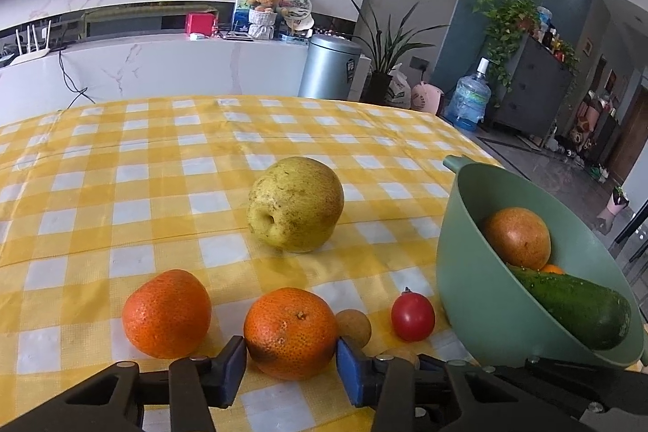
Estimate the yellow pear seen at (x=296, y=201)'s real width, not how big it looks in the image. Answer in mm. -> 56 mm
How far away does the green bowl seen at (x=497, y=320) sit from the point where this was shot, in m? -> 0.150 m
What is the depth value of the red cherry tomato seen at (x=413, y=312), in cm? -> 18.8 cm
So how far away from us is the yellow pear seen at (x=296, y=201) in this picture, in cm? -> 18.9 cm
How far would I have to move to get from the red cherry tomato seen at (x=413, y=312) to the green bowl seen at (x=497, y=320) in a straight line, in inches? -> 2.1 in
